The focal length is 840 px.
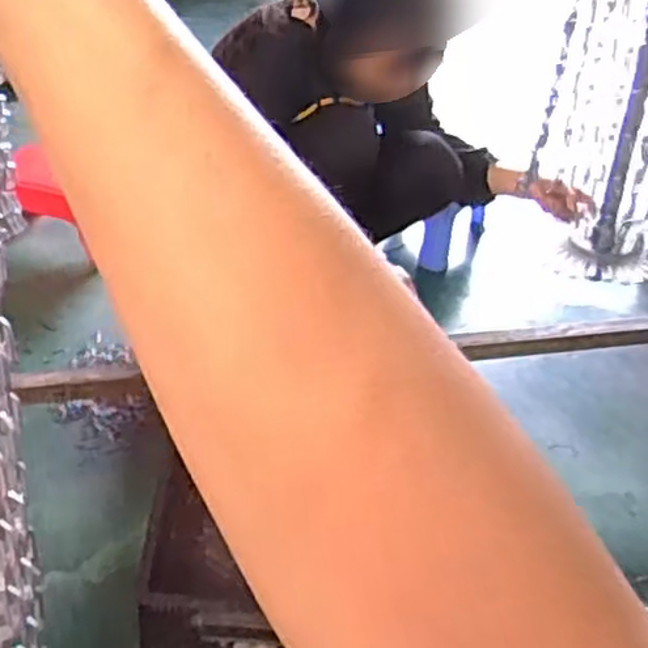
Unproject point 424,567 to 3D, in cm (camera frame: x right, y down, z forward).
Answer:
(2.1, 4.9, 18.9)

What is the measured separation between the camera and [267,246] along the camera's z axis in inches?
7.10

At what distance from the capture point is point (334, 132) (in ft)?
4.188

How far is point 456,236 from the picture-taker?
5.662 feet

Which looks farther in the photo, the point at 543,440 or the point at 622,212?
the point at 543,440

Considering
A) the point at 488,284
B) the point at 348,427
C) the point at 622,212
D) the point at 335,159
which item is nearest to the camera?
the point at 348,427

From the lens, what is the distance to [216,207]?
0.588 feet

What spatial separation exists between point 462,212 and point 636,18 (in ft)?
2.343

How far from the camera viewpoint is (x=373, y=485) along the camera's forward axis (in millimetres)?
186

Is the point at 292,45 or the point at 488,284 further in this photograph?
the point at 488,284

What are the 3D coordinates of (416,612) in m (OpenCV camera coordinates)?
(0.019, 0.058, 0.191)

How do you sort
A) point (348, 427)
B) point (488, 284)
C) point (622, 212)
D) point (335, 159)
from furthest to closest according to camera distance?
point (488, 284) > point (335, 159) > point (622, 212) > point (348, 427)

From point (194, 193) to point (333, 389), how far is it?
0.168 ft

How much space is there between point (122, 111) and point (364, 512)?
0.328ft

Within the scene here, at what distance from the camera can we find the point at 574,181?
4.049ft

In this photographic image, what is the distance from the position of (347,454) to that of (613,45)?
1060mm

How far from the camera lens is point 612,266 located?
113.5 cm

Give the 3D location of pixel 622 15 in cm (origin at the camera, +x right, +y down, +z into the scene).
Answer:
(38.7, -40.3, 104.8)

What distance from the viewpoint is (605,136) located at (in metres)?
1.131

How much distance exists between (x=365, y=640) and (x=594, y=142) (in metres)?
1.089

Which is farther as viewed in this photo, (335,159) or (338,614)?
(335,159)

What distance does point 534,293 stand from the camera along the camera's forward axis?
1.894 metres

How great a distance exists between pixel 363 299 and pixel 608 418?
4.529ft
